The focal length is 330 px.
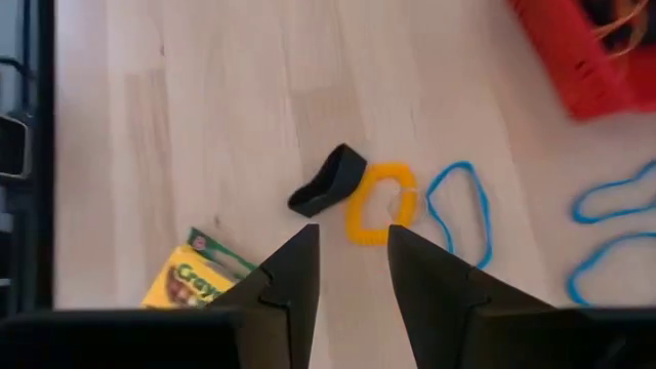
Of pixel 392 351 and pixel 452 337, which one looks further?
pixel 392 351

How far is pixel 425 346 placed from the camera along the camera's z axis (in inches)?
3.05

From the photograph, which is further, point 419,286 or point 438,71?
point 438,71

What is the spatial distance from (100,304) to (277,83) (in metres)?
0.20

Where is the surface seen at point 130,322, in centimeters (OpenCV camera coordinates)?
(-2.0, 1.4, 3.3)

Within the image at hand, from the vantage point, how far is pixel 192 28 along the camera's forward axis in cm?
26.5

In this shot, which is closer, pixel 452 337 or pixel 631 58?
pixel 452 337

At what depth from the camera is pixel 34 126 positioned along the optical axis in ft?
0.81

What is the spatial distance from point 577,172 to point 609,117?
1.80 inches

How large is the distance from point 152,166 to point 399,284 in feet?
0.71

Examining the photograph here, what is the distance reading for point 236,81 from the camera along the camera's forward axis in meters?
0.25

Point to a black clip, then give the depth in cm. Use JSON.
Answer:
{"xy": [328, 179], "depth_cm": 22.0}

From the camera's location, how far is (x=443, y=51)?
0.24m

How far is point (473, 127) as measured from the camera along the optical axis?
0.758 feet

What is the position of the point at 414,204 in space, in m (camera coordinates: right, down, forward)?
(0.059, 0.015, 0.224)

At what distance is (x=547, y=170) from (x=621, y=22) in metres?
0.10

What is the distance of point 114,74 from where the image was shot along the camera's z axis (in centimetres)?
26.3

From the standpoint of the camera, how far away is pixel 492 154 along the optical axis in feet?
0.74
